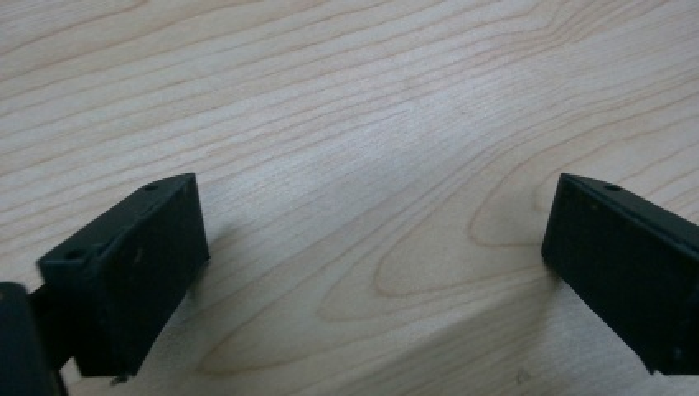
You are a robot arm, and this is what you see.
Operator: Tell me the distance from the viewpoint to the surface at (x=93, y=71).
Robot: around 116 millimeters
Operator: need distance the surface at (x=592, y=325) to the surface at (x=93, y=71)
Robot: around 164 millimeters
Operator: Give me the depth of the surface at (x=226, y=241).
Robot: around 95 millimeters
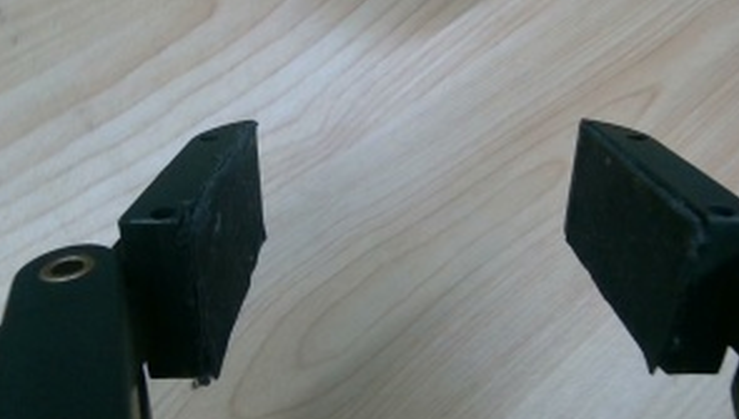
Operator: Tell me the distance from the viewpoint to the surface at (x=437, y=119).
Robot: around 180 millimeters
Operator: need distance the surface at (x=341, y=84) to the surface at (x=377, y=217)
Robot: around 50 millimeters
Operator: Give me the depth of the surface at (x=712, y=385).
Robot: around 152 millimeters
